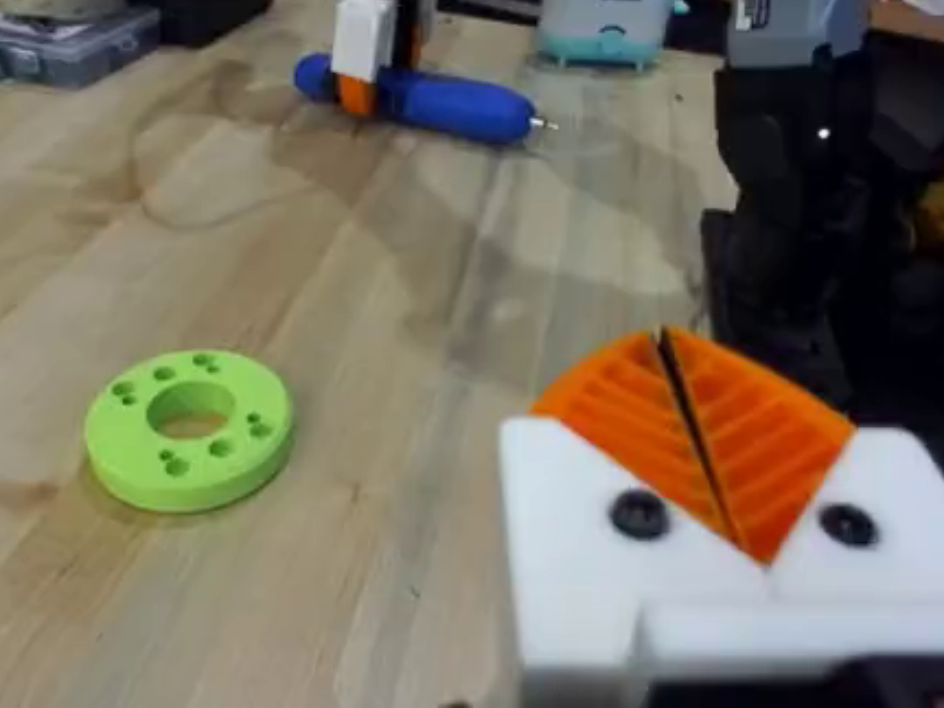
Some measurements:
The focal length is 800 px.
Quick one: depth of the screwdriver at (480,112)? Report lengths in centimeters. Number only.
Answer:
63.1
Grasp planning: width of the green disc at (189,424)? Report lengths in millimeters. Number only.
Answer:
84
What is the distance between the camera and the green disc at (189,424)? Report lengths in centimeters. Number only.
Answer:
37.2
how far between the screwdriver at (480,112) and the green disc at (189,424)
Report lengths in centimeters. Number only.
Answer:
36.3
